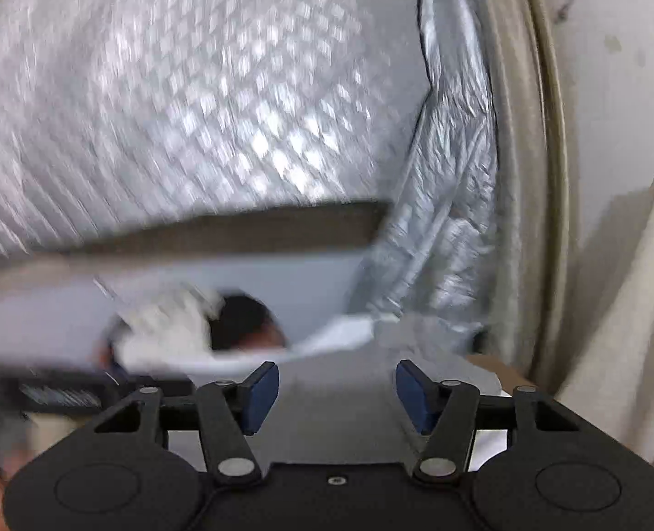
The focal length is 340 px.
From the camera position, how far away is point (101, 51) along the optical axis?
65.4cm

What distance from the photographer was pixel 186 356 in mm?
574

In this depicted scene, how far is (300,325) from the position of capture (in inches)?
37.82

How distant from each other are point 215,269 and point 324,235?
12.15 inches

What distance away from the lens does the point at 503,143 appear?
2.719 feet

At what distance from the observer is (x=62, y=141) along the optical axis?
698mm

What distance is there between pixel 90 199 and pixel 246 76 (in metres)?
0.52

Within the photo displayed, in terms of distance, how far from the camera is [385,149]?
32.78 inches

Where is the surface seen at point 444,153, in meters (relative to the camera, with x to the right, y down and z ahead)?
(0.331, -0.324, 0.903)

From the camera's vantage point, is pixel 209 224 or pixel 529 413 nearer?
pixel 529 413

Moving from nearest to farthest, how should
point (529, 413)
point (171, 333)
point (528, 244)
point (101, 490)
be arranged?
point (101, 490)
point (529, 413)
point (171, 333)
point (528, 244)

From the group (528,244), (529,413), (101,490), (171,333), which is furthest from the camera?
(528,244)

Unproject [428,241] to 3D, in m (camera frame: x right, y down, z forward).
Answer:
(0.269, -0.066, 0.882)

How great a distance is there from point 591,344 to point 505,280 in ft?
1.27

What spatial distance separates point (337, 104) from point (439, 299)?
58.5 cm

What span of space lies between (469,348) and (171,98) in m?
1.10

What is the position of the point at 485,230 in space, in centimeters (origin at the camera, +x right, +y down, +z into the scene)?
(44.0, -10.2, 87.8)

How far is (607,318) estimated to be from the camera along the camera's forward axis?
48.6 centimetres

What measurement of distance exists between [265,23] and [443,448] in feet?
3.21

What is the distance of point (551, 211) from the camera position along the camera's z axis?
2.785ft

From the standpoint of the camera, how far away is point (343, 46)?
783 millimetres

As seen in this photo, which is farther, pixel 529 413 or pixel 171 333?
pixel 171 333
